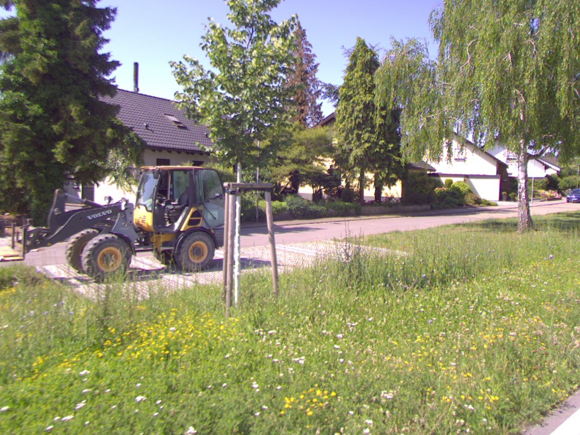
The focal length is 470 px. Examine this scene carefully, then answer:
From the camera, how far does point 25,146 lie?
55.1ft

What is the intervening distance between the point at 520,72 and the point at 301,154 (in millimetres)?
13696

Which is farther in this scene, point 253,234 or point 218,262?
point 253,234

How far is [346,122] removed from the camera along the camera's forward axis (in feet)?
99.1

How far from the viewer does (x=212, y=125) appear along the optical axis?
247 inches

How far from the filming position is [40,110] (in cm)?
1725

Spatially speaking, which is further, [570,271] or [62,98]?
[62,98]

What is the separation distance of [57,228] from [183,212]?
2.80 meters

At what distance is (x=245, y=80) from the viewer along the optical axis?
5709 millimetres

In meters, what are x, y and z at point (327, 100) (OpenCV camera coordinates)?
(2.80, -8.36, 34.50)

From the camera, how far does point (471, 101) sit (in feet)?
61.0

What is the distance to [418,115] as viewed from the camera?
19999 mm

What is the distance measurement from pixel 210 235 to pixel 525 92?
1295 cm

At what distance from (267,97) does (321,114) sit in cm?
2806

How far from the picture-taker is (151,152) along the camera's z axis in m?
24.0

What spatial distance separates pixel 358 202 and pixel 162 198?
23.2 m

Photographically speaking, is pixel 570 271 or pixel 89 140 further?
pixel 89 140

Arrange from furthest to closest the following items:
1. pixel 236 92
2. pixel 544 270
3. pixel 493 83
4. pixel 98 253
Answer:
pixel 493 83, pixel 98 253, pixel 544 270, pixel 236 92

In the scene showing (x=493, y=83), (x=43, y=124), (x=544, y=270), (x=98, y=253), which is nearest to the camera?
(x=544, y=270)

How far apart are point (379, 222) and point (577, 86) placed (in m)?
11.9

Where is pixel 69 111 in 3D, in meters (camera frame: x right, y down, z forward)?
(-8.20, -3.82, 17.47)

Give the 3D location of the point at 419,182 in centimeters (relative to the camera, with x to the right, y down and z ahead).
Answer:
(987, -256, 3573)

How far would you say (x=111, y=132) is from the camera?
19840 millimetres
